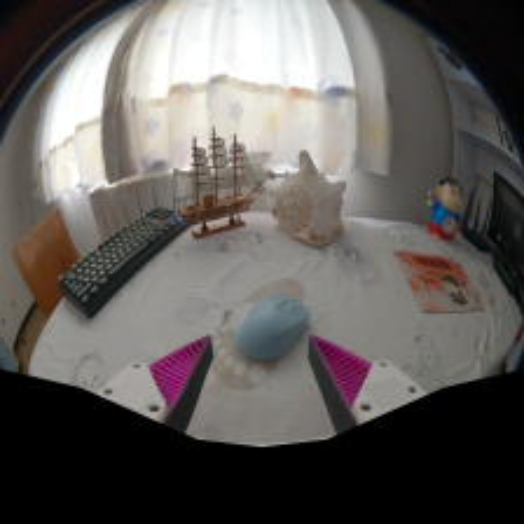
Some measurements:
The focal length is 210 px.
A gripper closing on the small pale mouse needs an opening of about 58 mm.
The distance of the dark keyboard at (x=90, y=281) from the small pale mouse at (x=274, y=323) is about 300 mm.
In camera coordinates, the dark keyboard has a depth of 243 mm.
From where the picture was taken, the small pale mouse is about 211 mm away.
